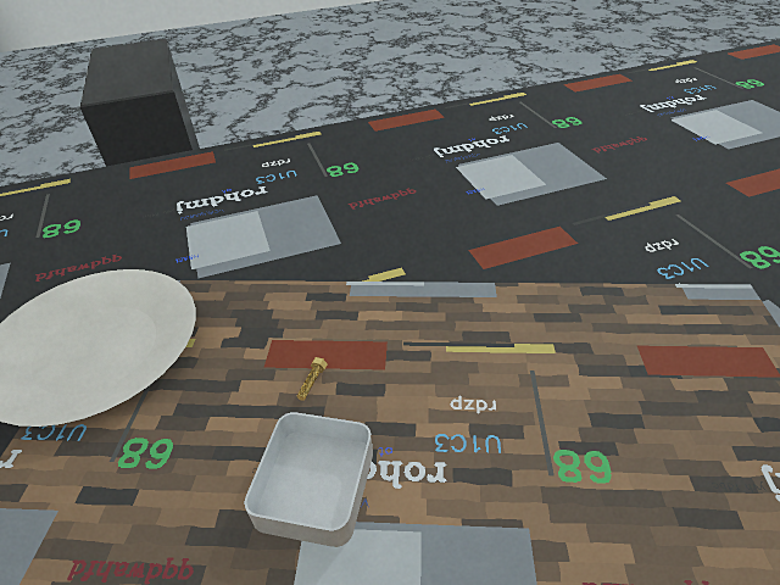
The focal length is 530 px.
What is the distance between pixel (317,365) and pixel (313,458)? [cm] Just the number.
9.0
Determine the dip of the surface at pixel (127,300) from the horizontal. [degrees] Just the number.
22
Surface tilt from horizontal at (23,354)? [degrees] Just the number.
22
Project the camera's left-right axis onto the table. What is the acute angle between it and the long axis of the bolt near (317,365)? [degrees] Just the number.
71
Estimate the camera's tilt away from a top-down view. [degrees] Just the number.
48
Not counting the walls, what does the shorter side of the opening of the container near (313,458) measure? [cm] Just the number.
7.3
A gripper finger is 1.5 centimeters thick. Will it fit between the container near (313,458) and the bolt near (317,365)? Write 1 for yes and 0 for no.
1
